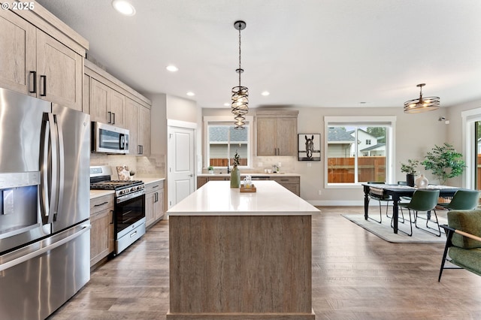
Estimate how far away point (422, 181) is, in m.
3.99
